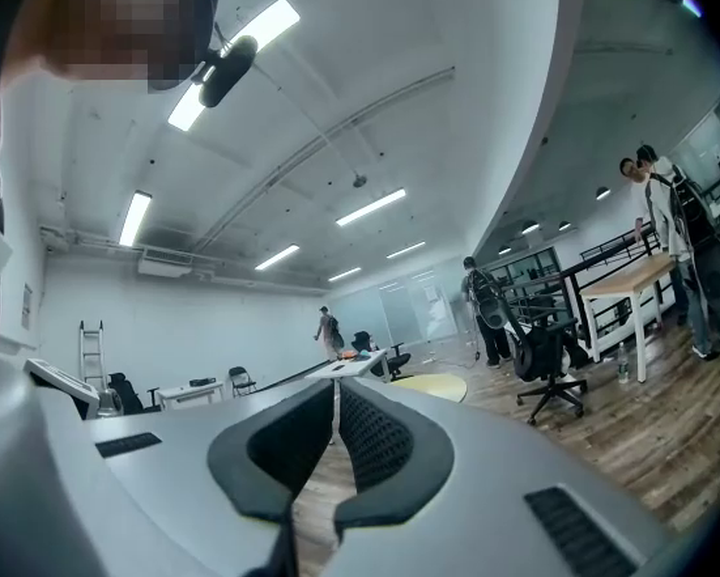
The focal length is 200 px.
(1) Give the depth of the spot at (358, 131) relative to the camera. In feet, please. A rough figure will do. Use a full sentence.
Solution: The distance from the camera to the spot at (358, 131) comes out to 8 ft.
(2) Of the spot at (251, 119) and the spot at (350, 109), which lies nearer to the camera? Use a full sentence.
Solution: Depth-wise, of the spot at (251, 119) and the spot at (350, 109), the nearer is the spot at (251, 119).
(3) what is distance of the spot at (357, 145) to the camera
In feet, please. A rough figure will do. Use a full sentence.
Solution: Relative to the camera, the spot at (357, 145) sits at a depth of 9 ft.
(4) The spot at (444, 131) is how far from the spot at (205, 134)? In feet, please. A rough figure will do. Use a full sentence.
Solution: The estimated distance from the spot at (444, 131) to the spot at (205, 134) is 11 ft.
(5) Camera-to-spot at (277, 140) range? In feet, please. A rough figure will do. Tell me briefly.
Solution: The depth at the spot at (277, 140) is 6 ft.
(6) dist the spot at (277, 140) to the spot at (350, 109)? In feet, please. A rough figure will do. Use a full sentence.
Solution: The spot at (277, 140) and the spot at (350, 109) sit about 3 ft from each other.
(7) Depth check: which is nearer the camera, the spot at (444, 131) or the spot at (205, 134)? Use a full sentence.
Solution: Of the spot at (444, 131) and the spot at (205, 134), the camera is closer to the spot at (205, 134).
